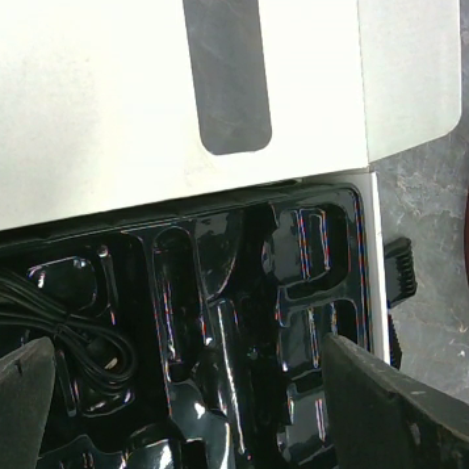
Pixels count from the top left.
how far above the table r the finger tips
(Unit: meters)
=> 0.15 metres
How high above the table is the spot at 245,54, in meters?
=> 0.06 metres
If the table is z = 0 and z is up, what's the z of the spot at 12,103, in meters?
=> 0.06 metres
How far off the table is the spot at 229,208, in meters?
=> 0.05 metres
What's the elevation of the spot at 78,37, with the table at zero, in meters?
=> 0.06 metres
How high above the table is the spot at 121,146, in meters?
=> 0.06 metres
